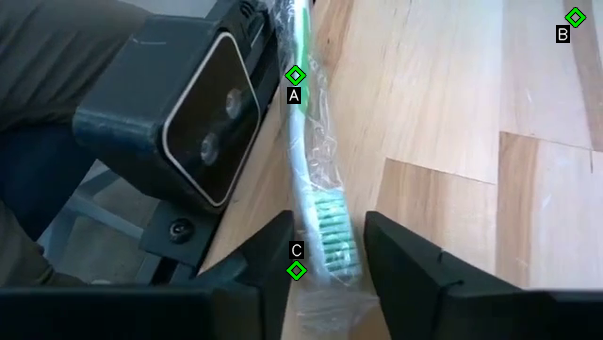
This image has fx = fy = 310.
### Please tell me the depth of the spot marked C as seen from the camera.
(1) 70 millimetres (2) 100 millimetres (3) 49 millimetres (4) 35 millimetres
(2)

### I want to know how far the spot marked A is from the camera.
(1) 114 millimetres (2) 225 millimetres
(1)

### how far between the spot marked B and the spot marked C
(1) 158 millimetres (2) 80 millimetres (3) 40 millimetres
(1)

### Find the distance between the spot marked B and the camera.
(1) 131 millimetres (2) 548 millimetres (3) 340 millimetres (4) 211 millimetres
(1)

